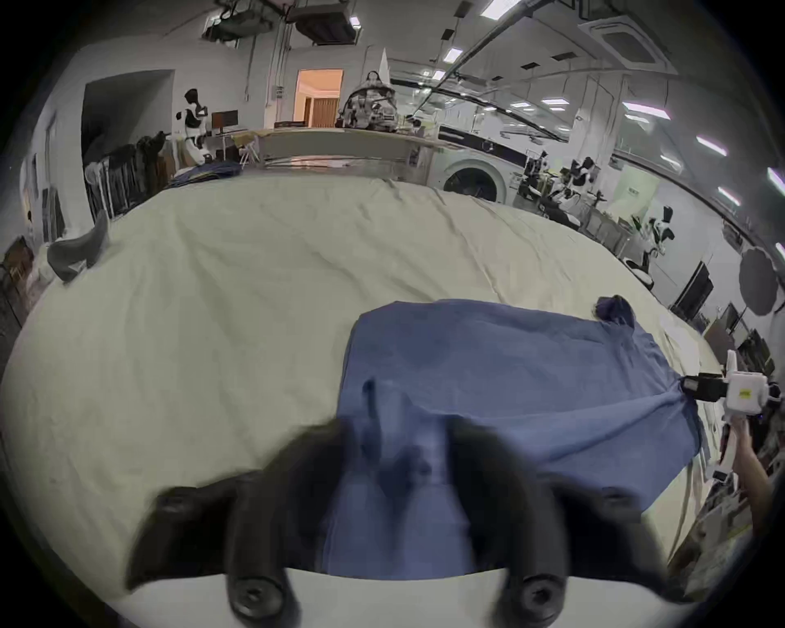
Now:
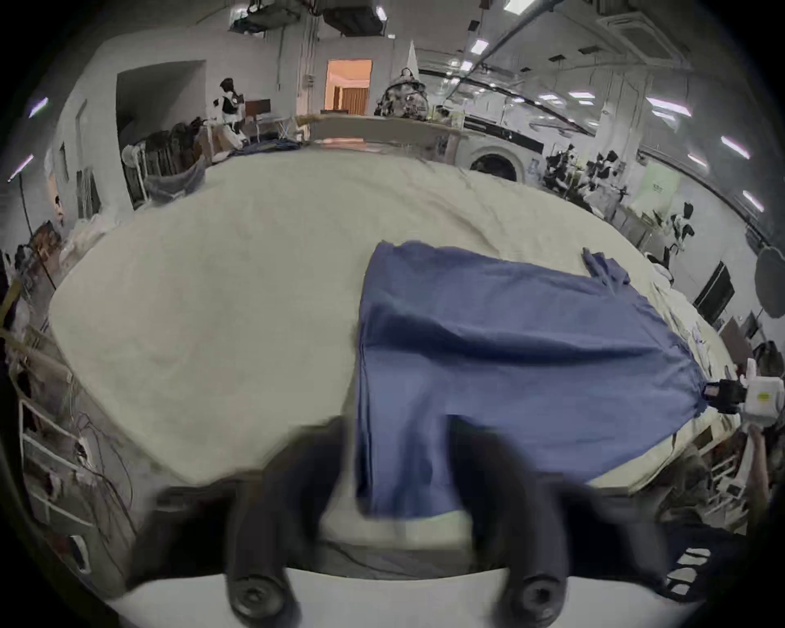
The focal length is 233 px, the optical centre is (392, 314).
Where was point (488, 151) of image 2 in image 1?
[466, 165]
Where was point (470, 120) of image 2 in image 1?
[444, 131]
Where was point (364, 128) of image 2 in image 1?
[324, 142]
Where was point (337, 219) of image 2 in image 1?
[221, 359]
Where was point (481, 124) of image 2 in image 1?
[455, 135]
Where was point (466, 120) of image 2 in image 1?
[440, 131]
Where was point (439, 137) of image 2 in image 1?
[410, 150]
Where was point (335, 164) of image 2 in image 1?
[267, 200]
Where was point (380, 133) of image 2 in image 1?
[343, 149]
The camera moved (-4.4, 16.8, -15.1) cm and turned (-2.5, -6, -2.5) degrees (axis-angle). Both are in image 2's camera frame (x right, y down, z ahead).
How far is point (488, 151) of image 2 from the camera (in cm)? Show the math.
In image 1: (466, 165)
Lens distortion: too large to triangulate
Estimated depth ~ 118.8 cm
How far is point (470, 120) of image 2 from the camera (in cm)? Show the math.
In image 1: (444, 131)
Lens distortion: too large to triangulate
Estimated depth ~ 106.1 cm
